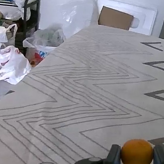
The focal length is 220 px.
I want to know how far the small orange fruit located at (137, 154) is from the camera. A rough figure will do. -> The camera is 5 in from the small orange fruit located at (137, 154).
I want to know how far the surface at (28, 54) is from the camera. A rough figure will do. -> The camera is 63 in from the surface at (28, 54).
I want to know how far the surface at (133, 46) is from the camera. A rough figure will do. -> The camera is 15 in from the surface at (133, 46).
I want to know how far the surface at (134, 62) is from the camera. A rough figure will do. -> The camera is 13 in from the surface at (134, 62).
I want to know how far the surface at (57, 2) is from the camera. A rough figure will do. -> The camera is 68 in from the surface at (57, 2).
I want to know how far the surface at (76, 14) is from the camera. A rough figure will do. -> The camera is 60 in from the surface at (76, 14).
